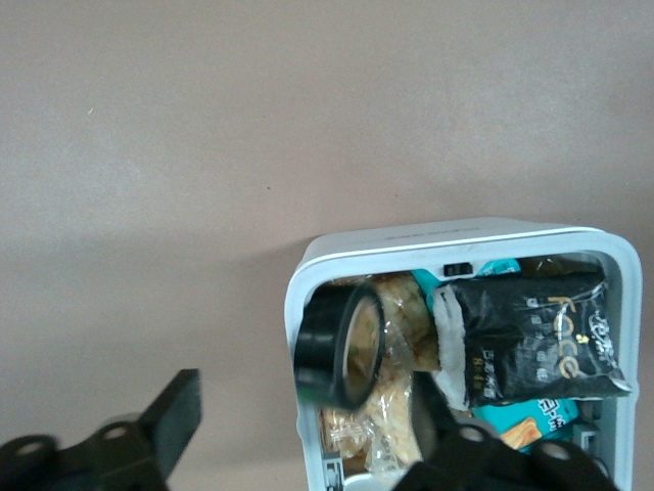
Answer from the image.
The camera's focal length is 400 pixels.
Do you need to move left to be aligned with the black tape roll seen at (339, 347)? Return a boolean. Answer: false
